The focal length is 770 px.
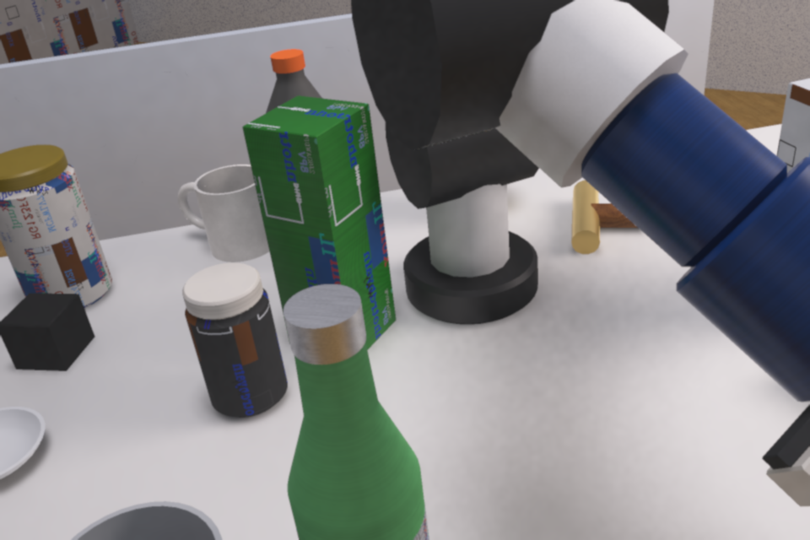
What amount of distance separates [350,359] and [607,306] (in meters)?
0.423

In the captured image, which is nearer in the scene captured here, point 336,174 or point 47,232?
point 336,174

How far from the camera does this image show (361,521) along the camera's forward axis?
32.0 cm

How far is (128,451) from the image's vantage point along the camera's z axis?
1.888 feet

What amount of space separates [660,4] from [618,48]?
38mm

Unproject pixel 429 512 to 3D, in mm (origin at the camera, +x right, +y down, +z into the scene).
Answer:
(16, 156, 500)

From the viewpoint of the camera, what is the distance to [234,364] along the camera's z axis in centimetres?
56.1

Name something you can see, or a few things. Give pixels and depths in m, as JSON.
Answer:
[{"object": "bottle", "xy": [346, 431], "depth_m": 0.311}, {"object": "mug", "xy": [228, 213], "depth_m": 0.773}]

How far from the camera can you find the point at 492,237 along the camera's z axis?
2.151 feet

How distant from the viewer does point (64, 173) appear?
27.79 inches

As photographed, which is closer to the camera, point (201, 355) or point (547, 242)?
point (201, 355)

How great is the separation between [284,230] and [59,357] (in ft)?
0.770

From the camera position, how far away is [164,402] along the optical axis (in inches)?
24.44

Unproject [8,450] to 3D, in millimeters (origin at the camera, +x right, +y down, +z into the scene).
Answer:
(-298, 136, 583)

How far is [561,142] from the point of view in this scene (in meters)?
0.294

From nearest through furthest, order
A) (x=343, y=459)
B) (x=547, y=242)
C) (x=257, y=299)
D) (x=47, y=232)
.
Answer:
(x=343, y=459), (x=257, y=299), (x=47, y=232), (x=547, y=242)

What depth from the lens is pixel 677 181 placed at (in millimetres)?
282

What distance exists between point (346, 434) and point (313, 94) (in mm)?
464
